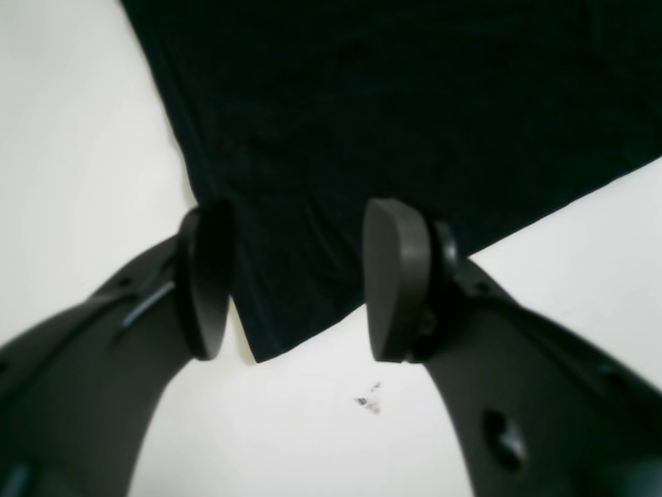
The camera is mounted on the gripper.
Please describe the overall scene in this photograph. A piece of dark fabric lies on a plain white surface, extending beyond the top of the view. Two dark gripper fingers reach in from the lower left and lower right, and a small grey mark is visible on the surface between them.
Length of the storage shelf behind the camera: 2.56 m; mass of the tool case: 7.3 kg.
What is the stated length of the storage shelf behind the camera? The stated length of the storage shelf is 2.56 m.
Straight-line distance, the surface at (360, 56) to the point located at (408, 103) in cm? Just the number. 5.0
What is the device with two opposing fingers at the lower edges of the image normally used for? It is normally used for grasping and holding objects.
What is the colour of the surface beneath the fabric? The surface is white.
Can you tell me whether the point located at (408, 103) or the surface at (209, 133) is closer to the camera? point located at (408, 103)
